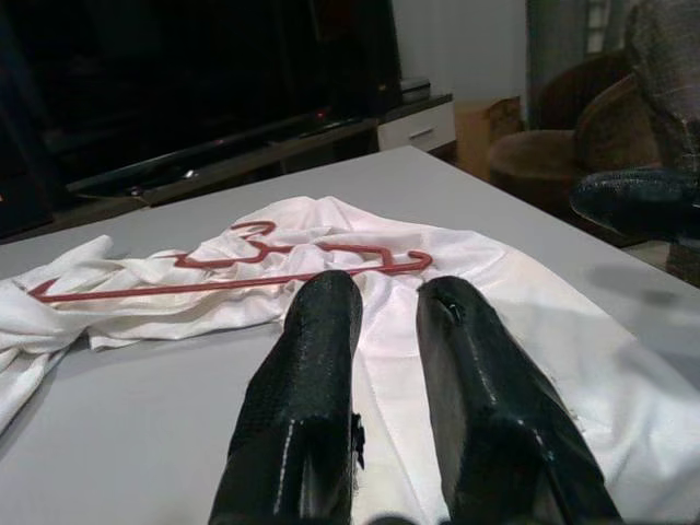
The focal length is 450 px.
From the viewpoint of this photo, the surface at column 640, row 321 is 0.262 m away.
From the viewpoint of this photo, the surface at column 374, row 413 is 0.223 m away.
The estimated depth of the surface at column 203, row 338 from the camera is 0.357 m.
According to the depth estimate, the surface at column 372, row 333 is 0.289 m from the camera.
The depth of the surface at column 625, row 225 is 0.226 m.
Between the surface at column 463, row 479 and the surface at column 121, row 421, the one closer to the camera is the surface at column 463, row 479.
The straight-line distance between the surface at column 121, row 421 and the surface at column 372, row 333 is 0.169 m.
